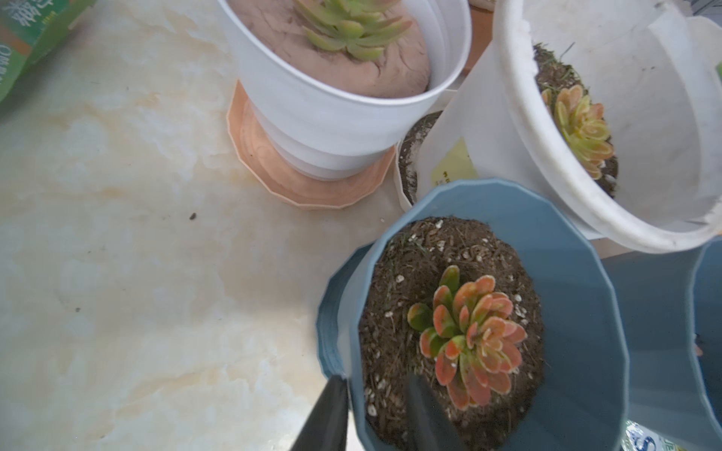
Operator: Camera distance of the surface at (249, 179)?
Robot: approximately 20.6 cm
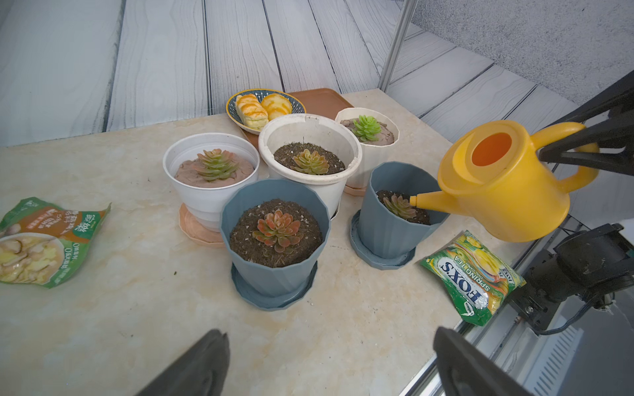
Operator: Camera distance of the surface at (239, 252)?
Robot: approximately 27.4 cm
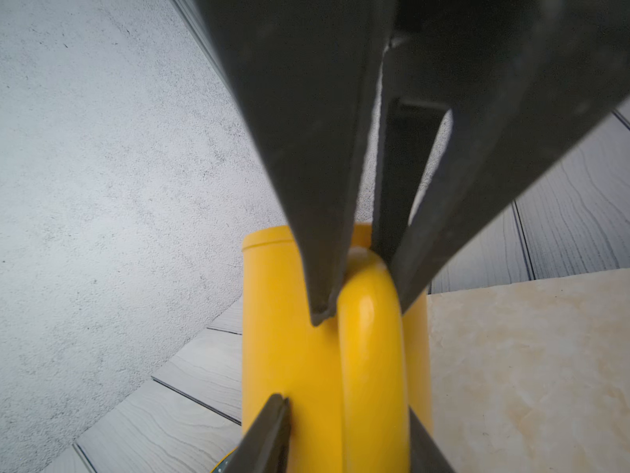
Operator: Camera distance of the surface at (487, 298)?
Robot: approximately 45.7 cm
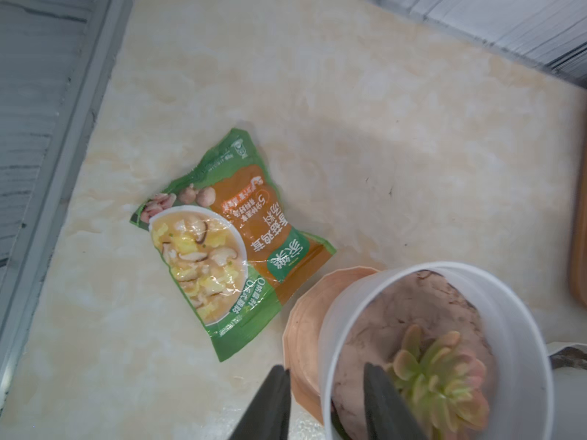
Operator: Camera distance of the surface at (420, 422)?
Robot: approximately 12.4 cm
